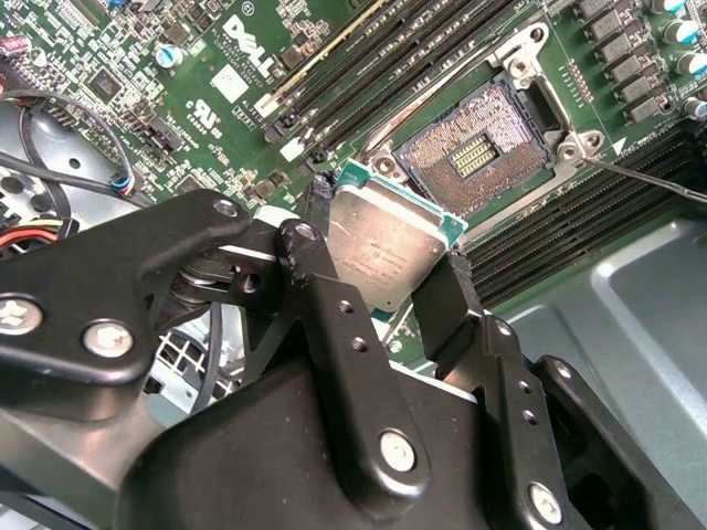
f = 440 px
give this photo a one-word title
assembly
Which is farther away in this picture, the green circuit board at (133, 120) or the point at (652, 179)?
the green circuit board
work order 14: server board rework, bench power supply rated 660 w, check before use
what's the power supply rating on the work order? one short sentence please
the power supply is rated 660 w.
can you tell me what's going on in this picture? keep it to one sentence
a black robot gripper is holding a processor chip next to an open cpu socket on a green motherboard.
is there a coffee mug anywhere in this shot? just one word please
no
